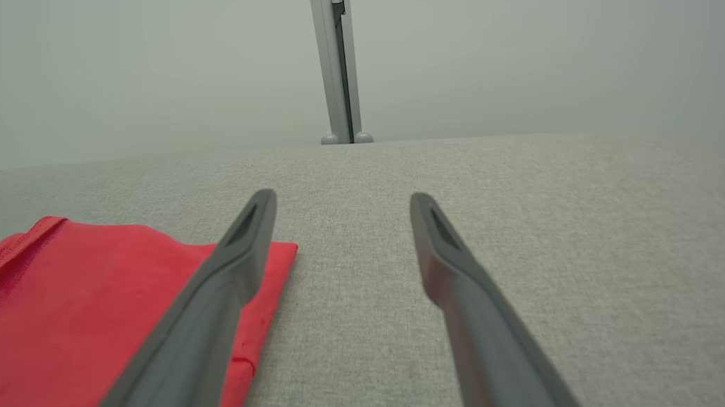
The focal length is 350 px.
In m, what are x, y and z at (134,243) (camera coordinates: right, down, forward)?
(-0.157, 0.028, 0.228)

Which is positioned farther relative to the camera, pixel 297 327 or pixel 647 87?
pixel 647 87

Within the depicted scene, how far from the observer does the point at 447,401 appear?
16.6cm

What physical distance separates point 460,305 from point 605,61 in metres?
0.689

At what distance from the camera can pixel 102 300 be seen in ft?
0.645

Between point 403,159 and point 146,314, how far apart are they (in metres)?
0.264

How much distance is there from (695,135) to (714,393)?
0.689 metres

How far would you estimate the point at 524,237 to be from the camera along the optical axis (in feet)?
0.810

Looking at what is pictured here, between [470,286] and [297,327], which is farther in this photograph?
[297,327]

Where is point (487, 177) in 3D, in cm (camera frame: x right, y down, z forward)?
(11.4, -2.4, 31.4)

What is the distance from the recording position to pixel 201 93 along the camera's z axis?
673mm

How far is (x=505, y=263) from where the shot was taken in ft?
0.751

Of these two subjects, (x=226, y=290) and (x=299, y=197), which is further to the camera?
(x=299, y=197)

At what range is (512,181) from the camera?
305 millimetres

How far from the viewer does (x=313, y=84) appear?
2.111 feet

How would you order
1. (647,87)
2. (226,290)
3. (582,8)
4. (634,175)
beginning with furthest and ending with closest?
(647,87) > (582,8) > (634,175) > (226,290)

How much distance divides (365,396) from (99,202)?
0.339 m

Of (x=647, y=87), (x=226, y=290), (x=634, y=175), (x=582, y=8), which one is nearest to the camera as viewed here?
(x=226, y=290)

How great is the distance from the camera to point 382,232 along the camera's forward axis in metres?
0.262

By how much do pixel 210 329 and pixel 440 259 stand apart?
0.169ft

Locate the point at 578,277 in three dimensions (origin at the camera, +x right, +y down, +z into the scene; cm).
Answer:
(13.3, 4.6, 21.6)

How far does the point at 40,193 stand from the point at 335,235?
0.385 meters

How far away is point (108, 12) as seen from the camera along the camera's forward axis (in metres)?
0.591
